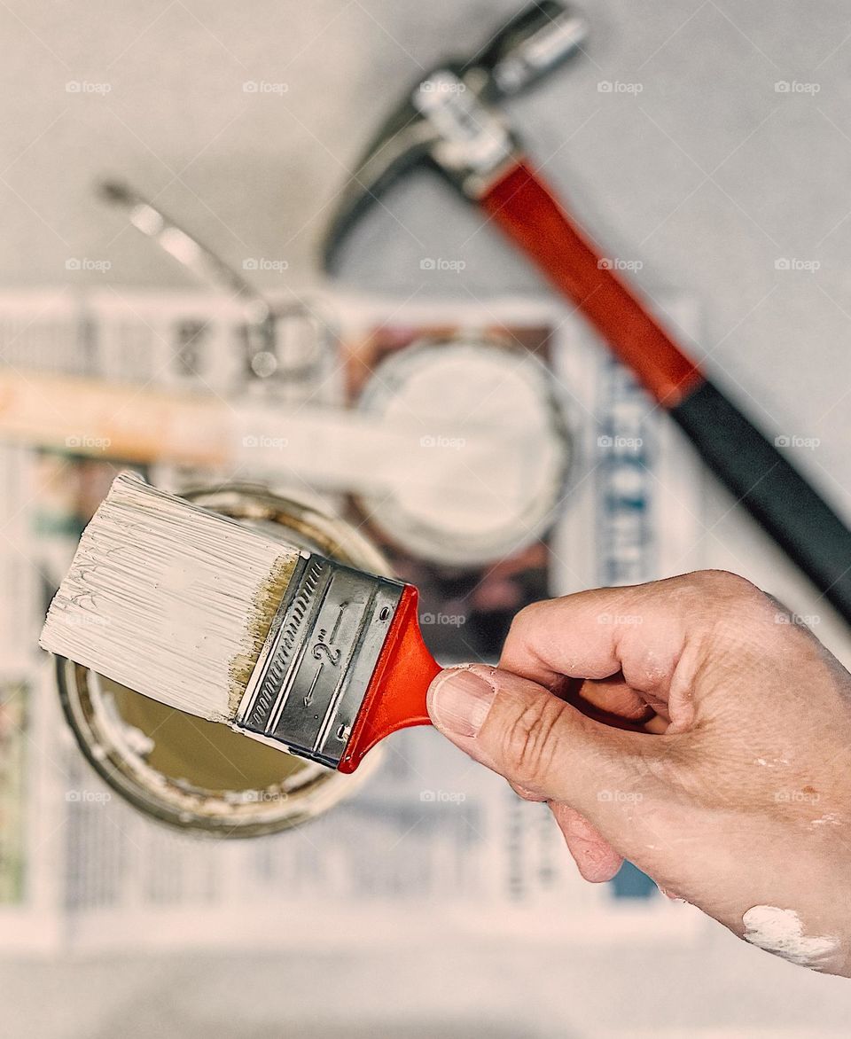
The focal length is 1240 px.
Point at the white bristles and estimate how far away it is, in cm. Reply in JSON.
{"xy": [169, 599], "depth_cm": 33.5}
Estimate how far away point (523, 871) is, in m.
0.435
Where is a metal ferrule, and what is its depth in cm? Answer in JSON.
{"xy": [318, 658], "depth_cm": 32.8}
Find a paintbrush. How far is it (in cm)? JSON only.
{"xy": [242, 628], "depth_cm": 33.1}
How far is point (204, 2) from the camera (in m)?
0.437
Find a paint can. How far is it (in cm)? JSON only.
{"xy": [203, 749], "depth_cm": 35.8}
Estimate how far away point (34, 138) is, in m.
0.439
